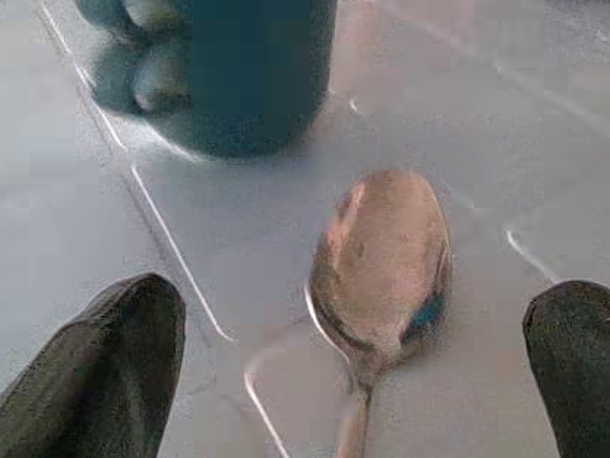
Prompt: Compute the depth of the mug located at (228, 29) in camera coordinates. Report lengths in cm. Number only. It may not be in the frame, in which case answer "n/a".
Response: 18

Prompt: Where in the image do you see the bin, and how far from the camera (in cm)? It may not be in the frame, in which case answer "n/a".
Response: n/a

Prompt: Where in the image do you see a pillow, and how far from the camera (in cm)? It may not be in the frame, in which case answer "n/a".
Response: n/a

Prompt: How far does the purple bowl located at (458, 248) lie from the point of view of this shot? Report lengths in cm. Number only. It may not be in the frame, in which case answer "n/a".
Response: n/a

